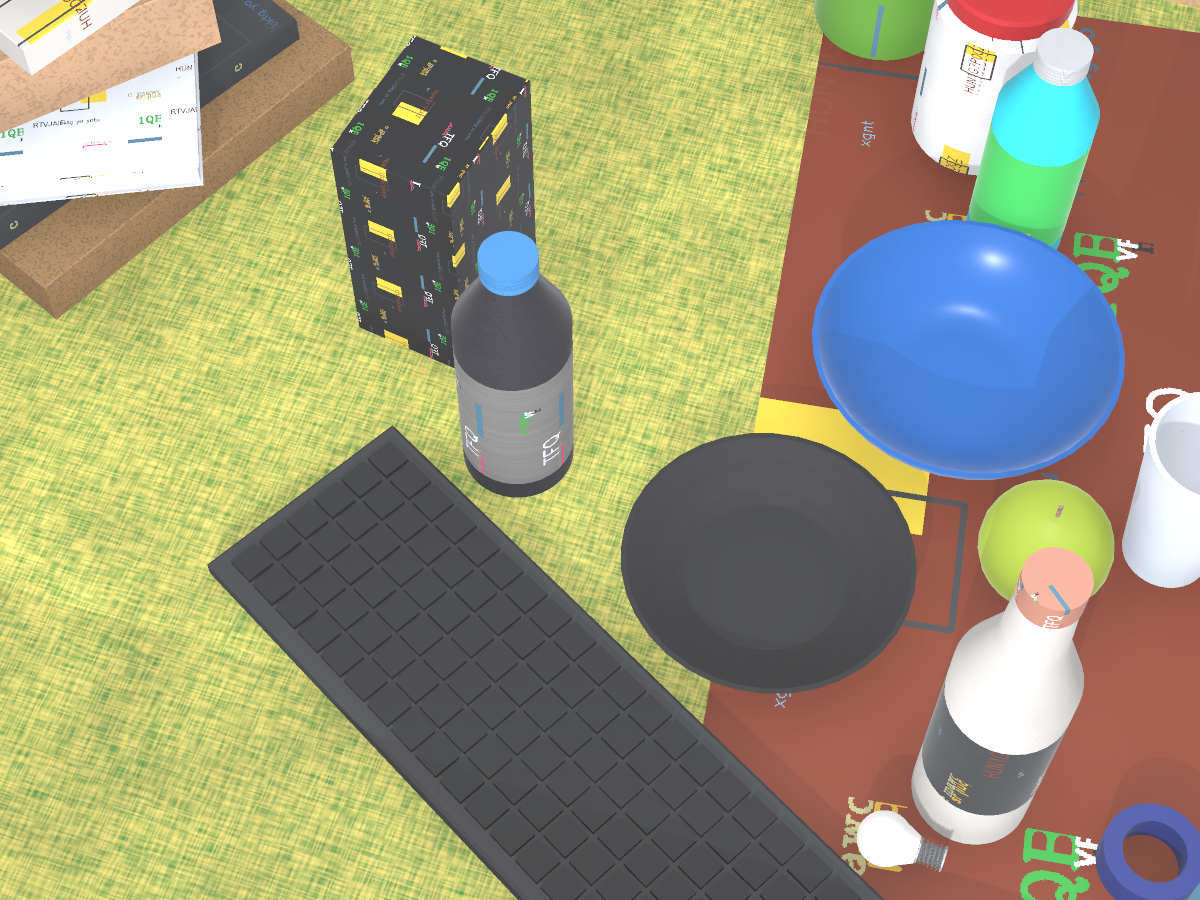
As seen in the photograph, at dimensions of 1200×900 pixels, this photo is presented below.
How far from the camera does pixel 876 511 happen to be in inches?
44.18

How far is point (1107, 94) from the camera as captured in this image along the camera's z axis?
1.30 m

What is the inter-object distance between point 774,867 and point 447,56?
45.5cm

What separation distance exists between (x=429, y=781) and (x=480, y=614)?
3.77 inches

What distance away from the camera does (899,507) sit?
1.15m

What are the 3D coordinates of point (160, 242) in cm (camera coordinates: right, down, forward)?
(-26.3, -12.4, 123.8)

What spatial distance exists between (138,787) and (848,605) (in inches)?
15.09

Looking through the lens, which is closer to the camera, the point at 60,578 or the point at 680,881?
the point at 680,881

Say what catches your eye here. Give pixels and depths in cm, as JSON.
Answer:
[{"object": "bowl", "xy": [968, 349], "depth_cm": 119.6}, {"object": "plate", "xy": [768, 563], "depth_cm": 112.2}]

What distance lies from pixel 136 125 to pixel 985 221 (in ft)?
1.63

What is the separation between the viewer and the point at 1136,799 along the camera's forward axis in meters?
1.06

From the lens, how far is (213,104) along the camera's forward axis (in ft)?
4.11

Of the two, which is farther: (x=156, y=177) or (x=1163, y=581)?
(x=156, y=177)

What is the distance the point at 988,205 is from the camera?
1199 mm

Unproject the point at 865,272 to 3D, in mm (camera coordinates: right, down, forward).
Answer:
(153, -102, 1190)

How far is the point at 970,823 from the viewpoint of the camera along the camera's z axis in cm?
102.1

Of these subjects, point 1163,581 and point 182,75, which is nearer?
point 1163,581

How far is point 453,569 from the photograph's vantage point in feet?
3.62
